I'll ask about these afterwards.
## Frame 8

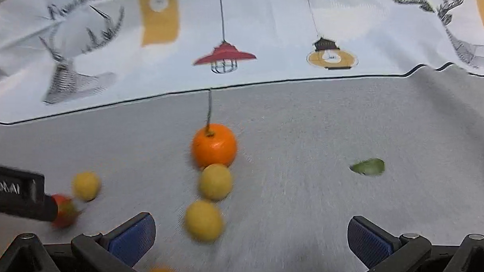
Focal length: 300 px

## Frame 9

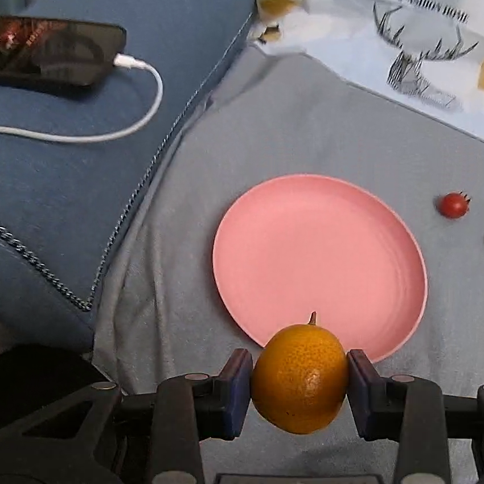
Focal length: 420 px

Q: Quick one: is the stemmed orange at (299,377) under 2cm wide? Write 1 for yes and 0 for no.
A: 0
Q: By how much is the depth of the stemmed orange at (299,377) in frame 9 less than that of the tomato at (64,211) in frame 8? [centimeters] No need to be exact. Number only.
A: 8
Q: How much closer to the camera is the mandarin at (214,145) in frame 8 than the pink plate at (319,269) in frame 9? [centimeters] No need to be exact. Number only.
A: 16
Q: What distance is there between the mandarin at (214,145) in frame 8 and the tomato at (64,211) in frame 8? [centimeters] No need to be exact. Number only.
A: 14
